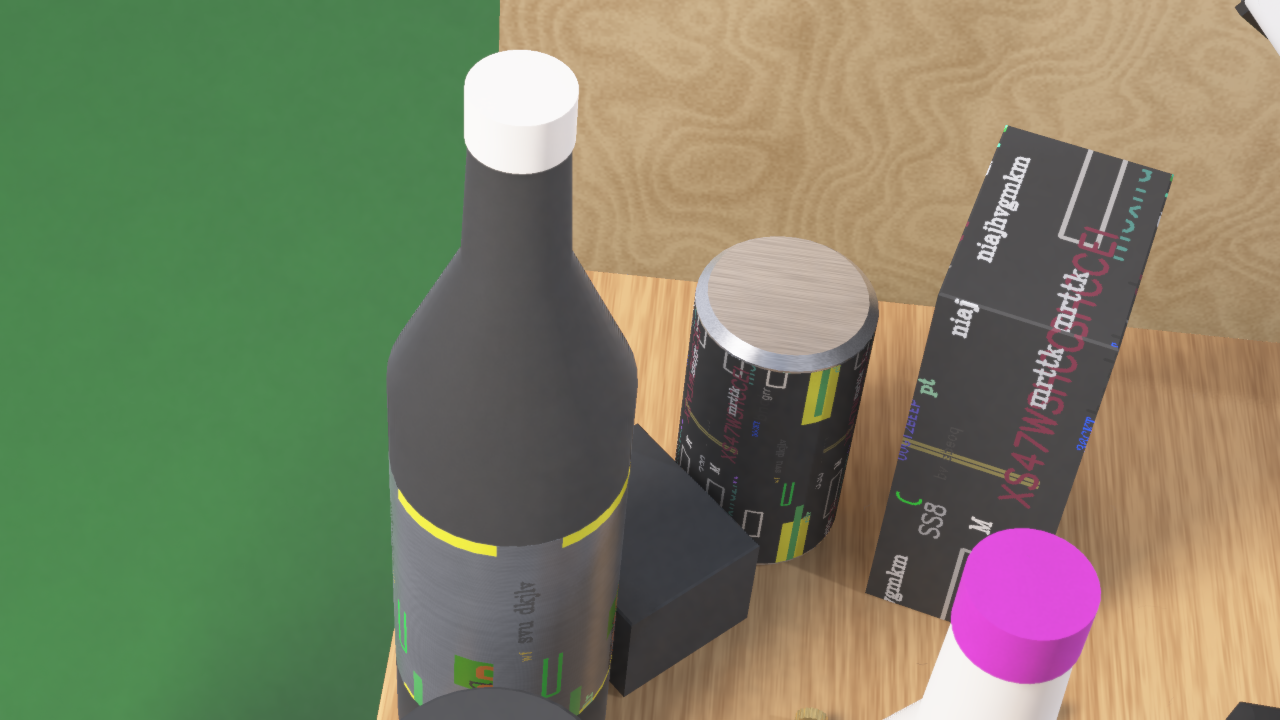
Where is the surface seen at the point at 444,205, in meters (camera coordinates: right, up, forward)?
(-0.175, 0.138, 1.948)

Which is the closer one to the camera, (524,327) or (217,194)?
(524,327)

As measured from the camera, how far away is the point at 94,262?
1.874 meters

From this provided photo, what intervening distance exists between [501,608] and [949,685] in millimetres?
221

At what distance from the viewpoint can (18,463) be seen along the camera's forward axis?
1726 mm

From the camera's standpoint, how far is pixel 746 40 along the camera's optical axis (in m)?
1.109

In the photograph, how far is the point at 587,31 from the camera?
1.113 meters

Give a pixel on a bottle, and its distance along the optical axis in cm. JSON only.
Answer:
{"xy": [511, 423], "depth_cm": 62.6}

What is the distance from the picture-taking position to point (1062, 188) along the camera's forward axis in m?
0.750

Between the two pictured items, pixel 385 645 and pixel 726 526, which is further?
pixel 385 645

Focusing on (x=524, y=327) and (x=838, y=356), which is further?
(x=838, y=356)

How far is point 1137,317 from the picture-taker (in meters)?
1.236

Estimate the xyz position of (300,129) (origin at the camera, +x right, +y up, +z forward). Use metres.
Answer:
(-0.312, 0.212, 2.001)

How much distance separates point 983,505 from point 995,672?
1.002 ft

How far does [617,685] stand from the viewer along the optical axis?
80.2 cm

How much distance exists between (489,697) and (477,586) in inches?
1.35

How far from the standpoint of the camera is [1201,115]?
1121mm

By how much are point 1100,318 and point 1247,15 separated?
22.6 cm
